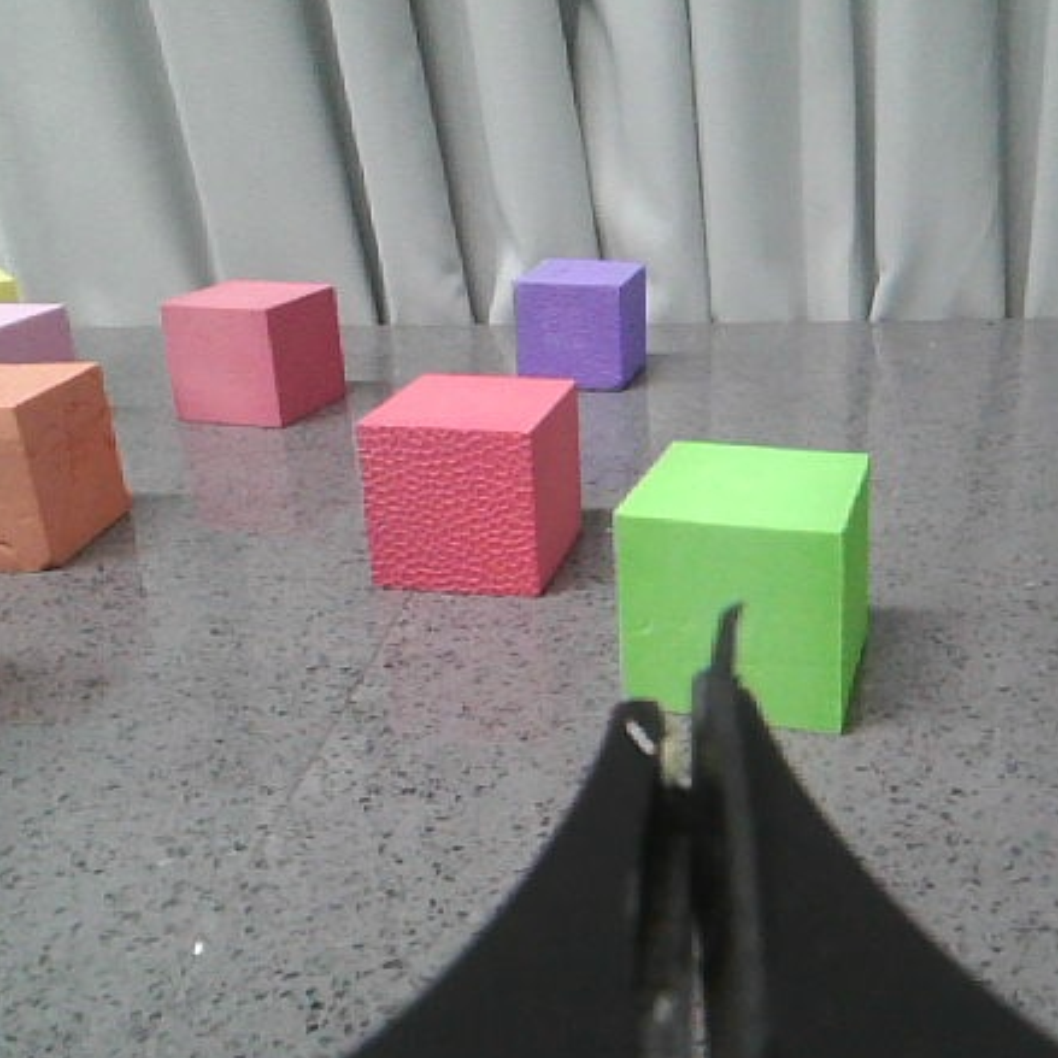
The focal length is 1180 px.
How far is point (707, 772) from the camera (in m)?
0.096
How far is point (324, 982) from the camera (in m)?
0.239
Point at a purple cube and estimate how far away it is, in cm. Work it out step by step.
Position in the image: (579, 307)
Edges: (516, 324), (644, 324)
Apparent size = 644 - 516 = 128 px
Real size ≈ 7.1 cm
Depth = focal length * real size / apparent size = 1180 * 7.1 / 128 = 65.5 cm
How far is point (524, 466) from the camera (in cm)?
38.4
